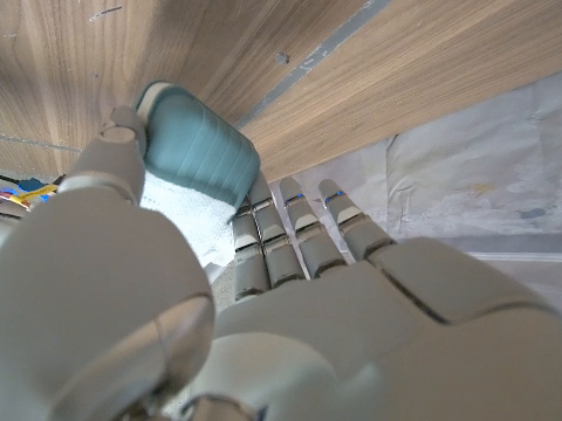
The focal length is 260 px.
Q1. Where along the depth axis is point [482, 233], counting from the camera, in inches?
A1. 15.1 in

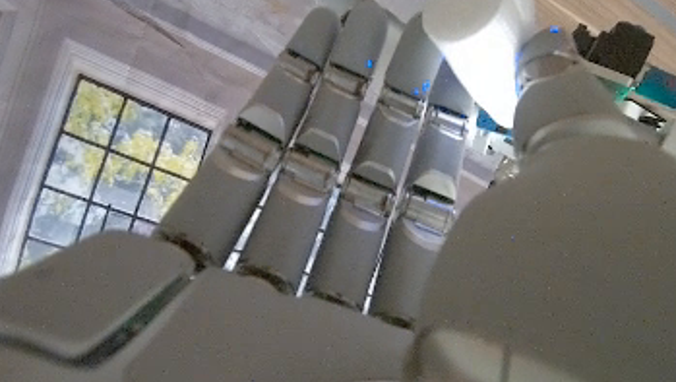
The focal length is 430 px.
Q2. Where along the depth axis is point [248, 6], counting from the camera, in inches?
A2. 23.0 in

